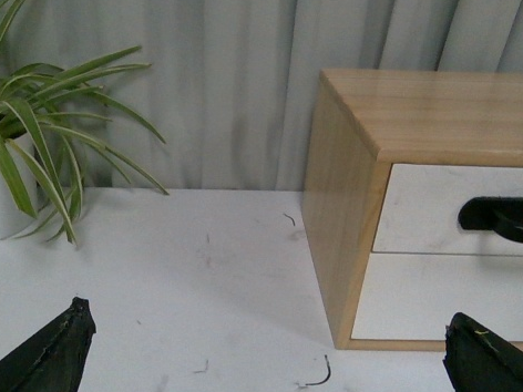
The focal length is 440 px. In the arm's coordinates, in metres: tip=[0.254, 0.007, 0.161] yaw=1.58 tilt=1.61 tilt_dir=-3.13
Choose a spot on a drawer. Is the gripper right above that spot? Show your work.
Drawer: at (426, 195)
Spot straight below the gripper: below the image
Offset right in the image ~ 0.148 m
Offset up in the image ~ 0.223 m
Image right, in the arm's axes = (cos(yaw), sin(yaw)) = (cos(1.58), sin(1.58)) = (-0.009, 1.000)
Image up, in the arm's axes = (-sin(yaw), cos(yaw)) = (-1.000, -0.009)
Move = offset right * image right + offset up * image up = 0.148 * (-0.009, 1.000) + 0.223 * (-1.000, -0.009) = (-0.224, 0.146) m
Goal = tip + move = (0.254, 0.007) + (-0.224, 0.146) = (0.030, 0.153) m
Distance to move = sqrt((-0.224)**2 + 0.146**2) = 0.267 m
Lined up (within 0.02 m)? 0.267 >= 0.02, so no
